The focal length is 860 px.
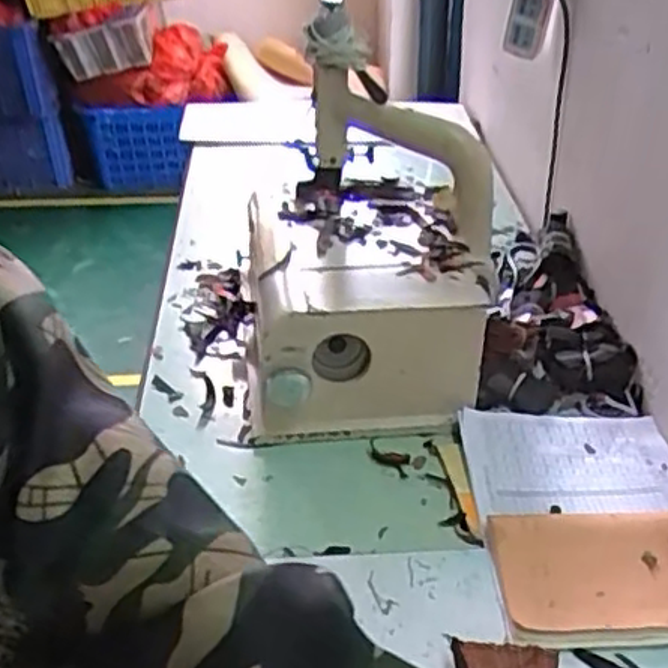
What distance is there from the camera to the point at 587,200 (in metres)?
1.118

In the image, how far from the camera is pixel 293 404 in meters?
0.855

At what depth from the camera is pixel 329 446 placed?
0.870 metres

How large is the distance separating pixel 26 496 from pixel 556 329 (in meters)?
0.784

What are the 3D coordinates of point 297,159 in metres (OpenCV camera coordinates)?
(-0.056, -0.278, 1.453)

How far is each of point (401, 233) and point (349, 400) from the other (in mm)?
206

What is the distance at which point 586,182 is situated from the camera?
110.0 cm

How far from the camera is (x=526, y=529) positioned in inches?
28.65

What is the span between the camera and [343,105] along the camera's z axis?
37.62 inches

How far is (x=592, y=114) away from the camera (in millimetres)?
1051

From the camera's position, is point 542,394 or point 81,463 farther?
point 542,394

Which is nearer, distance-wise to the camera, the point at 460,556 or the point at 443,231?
the point at 460,556

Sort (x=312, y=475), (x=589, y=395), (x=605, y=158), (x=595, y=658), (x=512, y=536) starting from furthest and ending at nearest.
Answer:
(x=605, y=158) > (x=589, y=395) > (x=312, y=475) > (x=512, y=536) > (x=595, y=658)

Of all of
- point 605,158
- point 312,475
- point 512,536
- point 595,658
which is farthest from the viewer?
point 605,158

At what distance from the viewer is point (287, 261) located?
90.6cm

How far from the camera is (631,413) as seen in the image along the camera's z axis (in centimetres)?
90.4

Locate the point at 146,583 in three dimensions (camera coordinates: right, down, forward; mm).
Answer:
(-71, 95, 321)

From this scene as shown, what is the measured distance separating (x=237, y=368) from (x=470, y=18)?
0.959 meters

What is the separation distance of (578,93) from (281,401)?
0.545 metres

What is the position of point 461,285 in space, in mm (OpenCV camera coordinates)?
(128, -46, 865)

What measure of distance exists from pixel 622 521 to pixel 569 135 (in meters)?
0.522

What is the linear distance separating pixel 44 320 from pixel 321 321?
46.7 cm

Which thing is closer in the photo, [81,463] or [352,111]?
[81,463]
